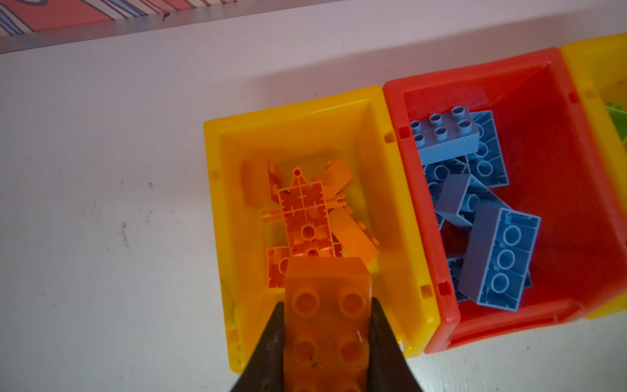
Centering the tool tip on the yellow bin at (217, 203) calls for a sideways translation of 5.9 centimeters to the left.
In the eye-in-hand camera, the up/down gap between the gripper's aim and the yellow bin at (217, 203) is 2.1 centimeters up.
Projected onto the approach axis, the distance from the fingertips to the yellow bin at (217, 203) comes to 5.8 centimeters.
